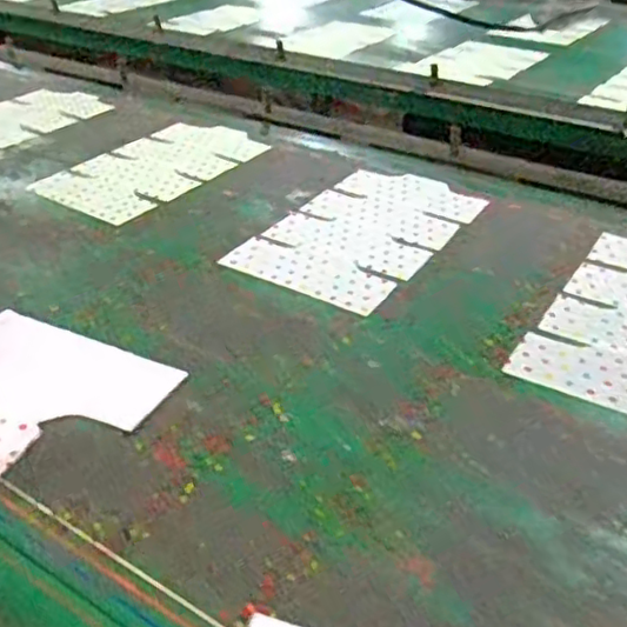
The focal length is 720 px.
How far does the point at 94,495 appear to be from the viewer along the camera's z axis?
0.803 m

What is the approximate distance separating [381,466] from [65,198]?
0.962 m

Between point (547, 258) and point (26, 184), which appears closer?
point (547, 258)

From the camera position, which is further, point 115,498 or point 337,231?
point 337,231

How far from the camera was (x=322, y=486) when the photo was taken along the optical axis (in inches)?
31.74

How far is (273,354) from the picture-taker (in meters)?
1.012

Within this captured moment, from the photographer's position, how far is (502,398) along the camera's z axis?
92.5 cm

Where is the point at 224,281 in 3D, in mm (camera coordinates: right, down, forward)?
(-145, -52, 1167)

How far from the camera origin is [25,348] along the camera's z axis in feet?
3.354

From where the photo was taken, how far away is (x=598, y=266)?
122.4cm

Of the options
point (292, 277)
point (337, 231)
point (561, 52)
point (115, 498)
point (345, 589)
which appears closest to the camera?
point (345, 589)

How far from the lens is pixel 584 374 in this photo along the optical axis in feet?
3.205

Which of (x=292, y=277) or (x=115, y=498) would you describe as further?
(x=292, y=277)

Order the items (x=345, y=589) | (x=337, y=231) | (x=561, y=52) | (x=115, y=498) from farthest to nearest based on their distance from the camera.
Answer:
(x=561, y=52) > (x=337, y=231) > (x=115, y=498) > (x=345, y=589)

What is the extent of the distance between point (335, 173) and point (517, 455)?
888mm

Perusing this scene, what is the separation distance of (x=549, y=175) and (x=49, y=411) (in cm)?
108.5

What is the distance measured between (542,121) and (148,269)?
4.231ft

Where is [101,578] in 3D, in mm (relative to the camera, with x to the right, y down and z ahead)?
(-208, 259, 718)

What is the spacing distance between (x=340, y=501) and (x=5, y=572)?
346 millimetres

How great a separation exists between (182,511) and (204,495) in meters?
0.030

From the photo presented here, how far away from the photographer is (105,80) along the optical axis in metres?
2.253

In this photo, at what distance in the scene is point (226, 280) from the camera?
1169 millimetres

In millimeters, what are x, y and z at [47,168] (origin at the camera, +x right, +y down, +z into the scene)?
(-596, -326, 1609)
